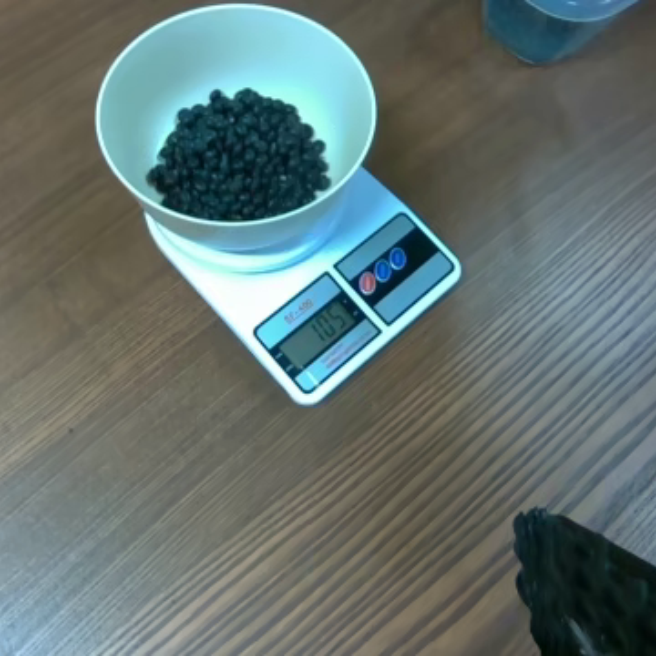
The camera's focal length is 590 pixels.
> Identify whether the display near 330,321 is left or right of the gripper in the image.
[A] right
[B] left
A
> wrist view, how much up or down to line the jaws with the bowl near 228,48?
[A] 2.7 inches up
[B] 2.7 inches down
A
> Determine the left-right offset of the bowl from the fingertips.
0.8 inches to the left
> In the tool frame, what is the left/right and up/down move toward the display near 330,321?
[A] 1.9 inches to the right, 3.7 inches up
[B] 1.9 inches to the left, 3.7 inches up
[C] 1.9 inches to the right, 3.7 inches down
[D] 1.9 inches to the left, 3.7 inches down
C
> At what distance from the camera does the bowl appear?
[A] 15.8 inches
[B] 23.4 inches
A
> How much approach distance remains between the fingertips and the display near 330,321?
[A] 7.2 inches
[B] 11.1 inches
B
